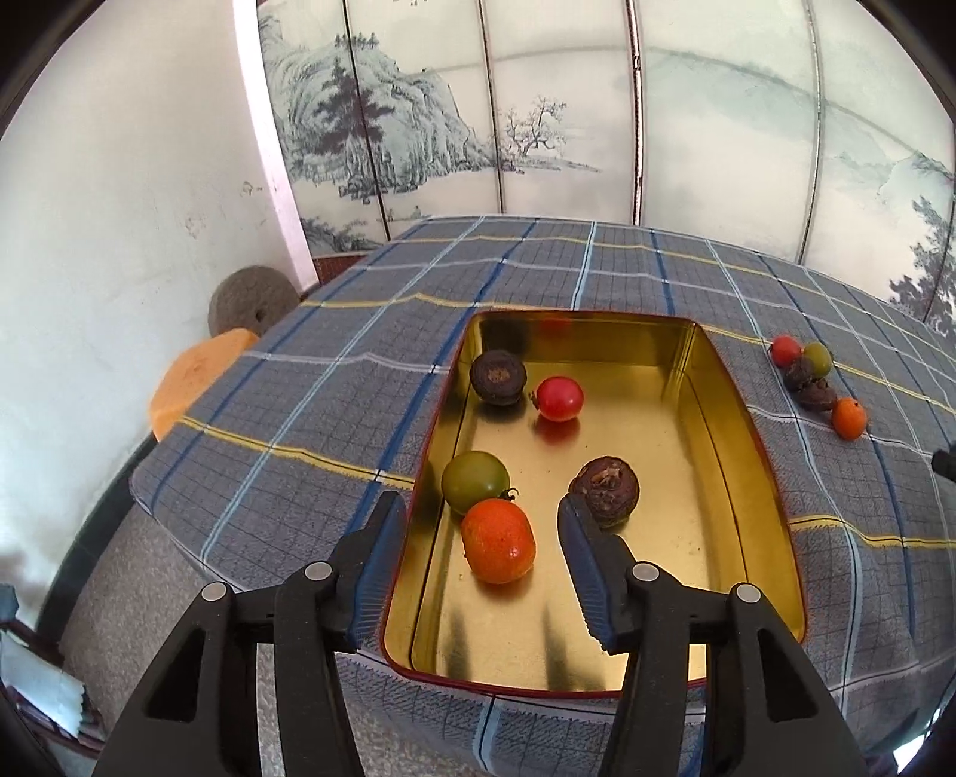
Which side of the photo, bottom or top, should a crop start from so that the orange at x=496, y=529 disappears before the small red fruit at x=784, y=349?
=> Bottom
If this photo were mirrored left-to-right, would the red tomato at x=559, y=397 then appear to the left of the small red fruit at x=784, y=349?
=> No
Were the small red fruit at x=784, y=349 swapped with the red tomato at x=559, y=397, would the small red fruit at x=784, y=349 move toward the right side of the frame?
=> No
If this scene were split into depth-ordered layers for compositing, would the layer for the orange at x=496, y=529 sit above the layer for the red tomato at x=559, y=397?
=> Yes
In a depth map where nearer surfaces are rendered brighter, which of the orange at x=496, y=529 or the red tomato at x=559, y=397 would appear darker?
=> The red tomato
